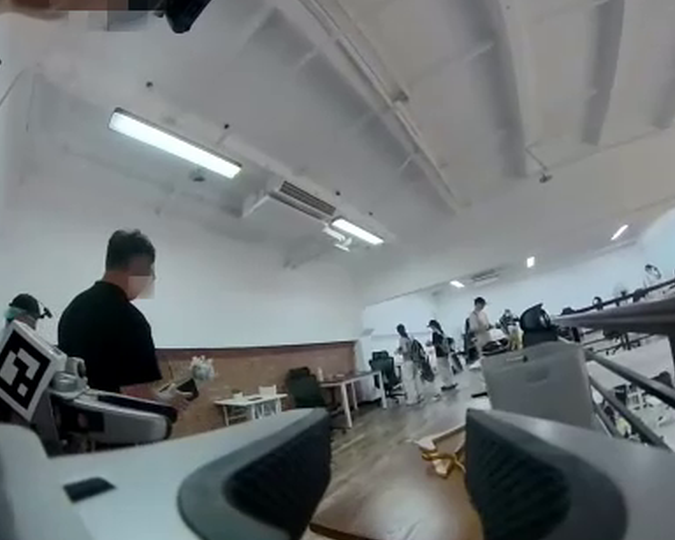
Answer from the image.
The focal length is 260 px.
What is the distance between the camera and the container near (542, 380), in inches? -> That's 17.0in.
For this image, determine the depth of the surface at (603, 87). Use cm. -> That's 198.6cm.
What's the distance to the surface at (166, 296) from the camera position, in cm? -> Maybe 306.4cm.
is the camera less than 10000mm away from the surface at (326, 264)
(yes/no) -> Yes
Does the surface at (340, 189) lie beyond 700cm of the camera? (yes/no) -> No
